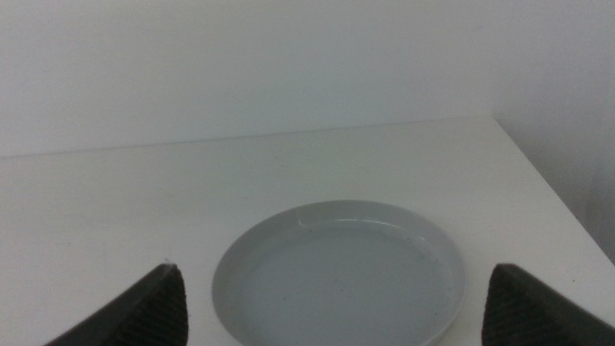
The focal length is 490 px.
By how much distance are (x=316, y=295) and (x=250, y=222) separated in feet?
0.412

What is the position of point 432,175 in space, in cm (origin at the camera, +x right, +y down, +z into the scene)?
(13.0, 0.2, 51.6)

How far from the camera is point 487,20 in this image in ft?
1.899

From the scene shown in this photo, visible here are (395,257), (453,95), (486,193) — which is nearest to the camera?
(395,257)

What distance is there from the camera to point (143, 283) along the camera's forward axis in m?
0.103

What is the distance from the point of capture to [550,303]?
0.309 feet

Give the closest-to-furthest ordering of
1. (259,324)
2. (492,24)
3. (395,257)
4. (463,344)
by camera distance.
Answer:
(463,344) < (259,324) < (395,257) < (492,24)

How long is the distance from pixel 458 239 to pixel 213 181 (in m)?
0.265

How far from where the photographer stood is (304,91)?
623mm

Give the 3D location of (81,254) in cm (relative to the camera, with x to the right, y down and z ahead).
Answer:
(-19.9, 7.2, 43.8)

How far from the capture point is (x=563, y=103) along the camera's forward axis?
2.061 feet

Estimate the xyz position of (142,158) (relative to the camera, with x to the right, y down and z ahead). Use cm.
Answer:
(-20.1, -1.7, 60.5)

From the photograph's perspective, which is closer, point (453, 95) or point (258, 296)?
point (258, 296)

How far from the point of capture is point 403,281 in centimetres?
37.4

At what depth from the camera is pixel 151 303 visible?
0.096m

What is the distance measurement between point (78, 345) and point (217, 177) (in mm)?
474

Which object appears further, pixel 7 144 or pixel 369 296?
pixel 7 144

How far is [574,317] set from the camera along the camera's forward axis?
0.293ft

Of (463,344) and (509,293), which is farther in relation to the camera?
(463,344)

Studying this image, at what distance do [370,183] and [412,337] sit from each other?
0.686 ft

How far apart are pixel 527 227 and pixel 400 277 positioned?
0.429 ft

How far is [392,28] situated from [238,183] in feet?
0.845

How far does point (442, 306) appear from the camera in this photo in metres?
0.347
